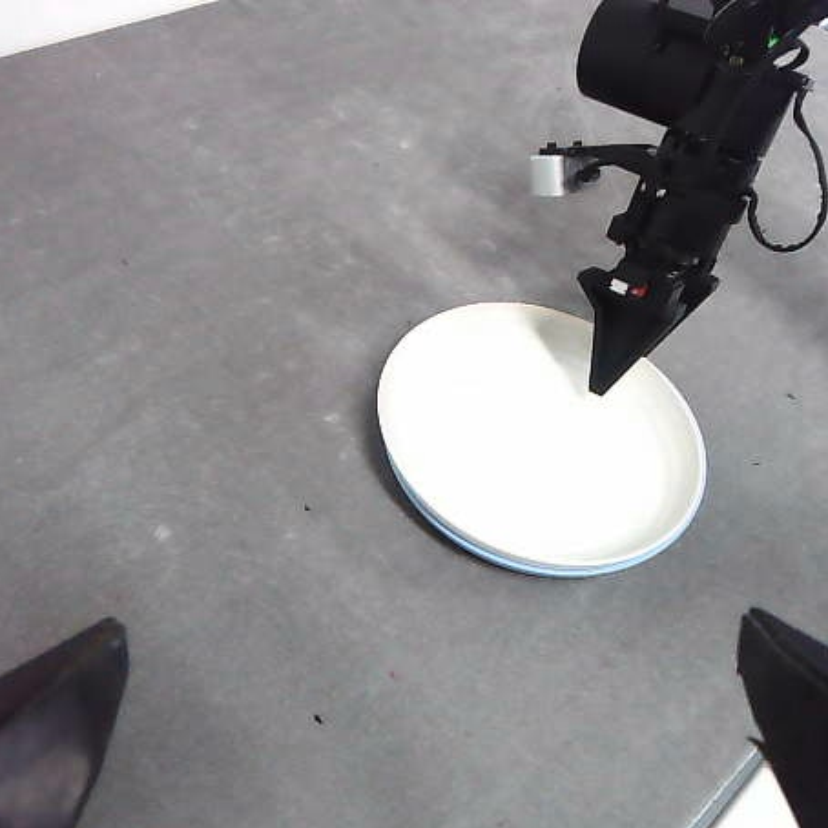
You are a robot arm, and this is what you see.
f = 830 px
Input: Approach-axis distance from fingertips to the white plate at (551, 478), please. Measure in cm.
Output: 36.0 cm.
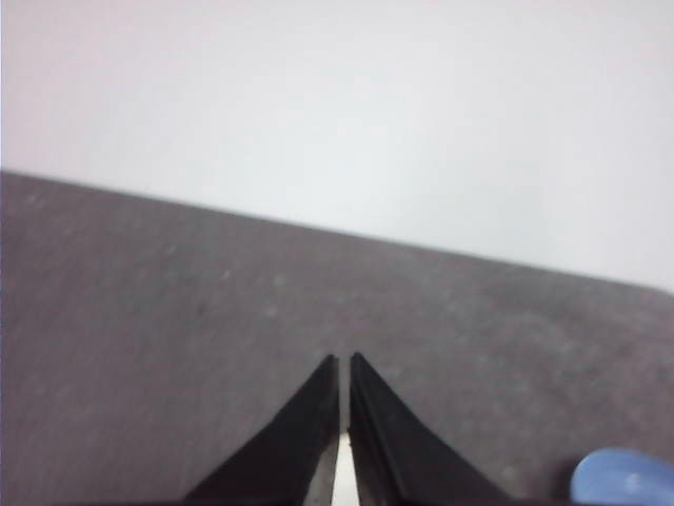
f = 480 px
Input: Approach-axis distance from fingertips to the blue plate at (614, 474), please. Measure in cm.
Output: 23.9 cm.
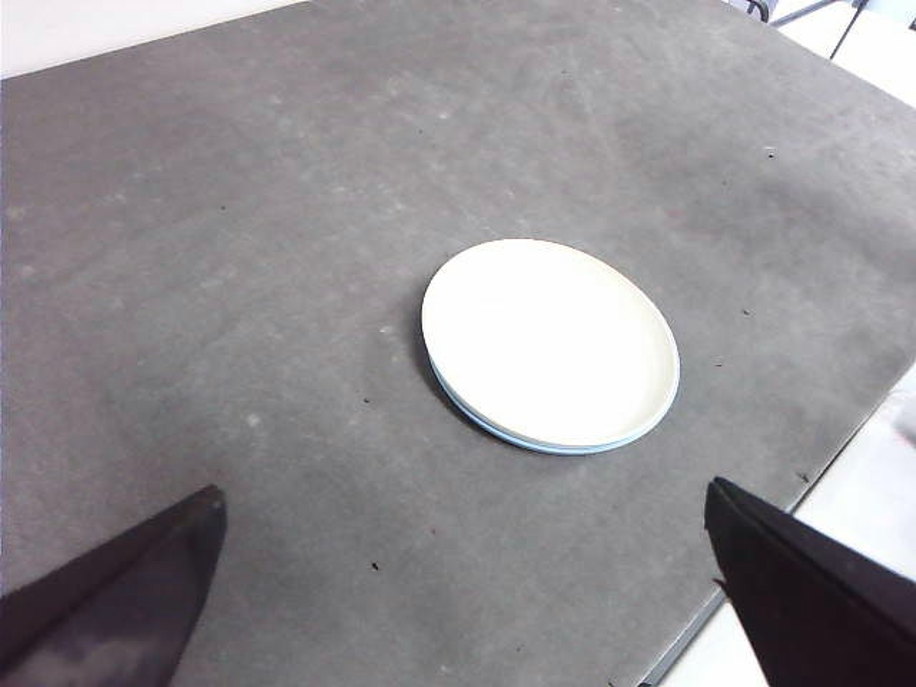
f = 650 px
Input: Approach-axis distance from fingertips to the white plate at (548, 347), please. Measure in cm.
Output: 38.5 cm.
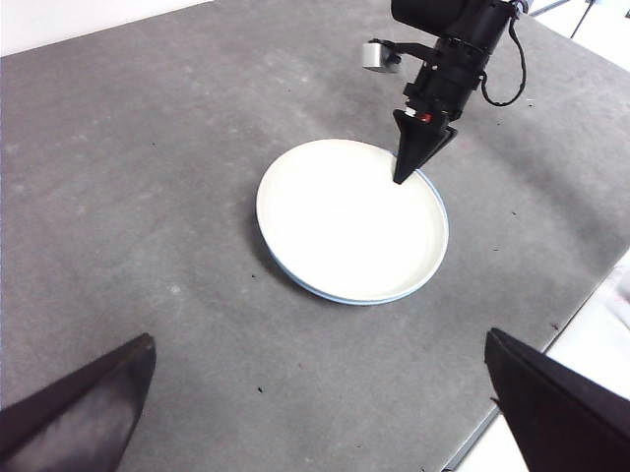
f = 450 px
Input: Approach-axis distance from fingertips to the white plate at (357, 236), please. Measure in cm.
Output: 36.1 cm.
